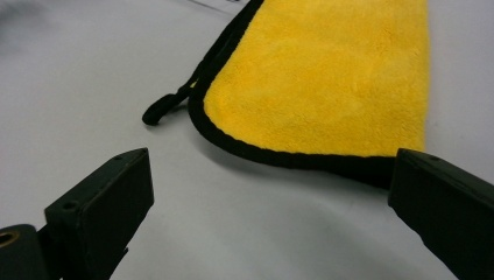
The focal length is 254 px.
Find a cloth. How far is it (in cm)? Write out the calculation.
Location: (325, 82)
Edge pixels: (175, 94), (428, 94)
Apparent size = 428 - 175 = 253 px
Physical size ≈ 16.5 cm
Distance from the camera = focal length · physical size / apparent size = 254 · 16.5 / 253 = 16.6 cm
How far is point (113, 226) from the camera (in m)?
0.069
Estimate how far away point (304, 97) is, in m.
0.168
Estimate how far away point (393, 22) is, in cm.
20.1
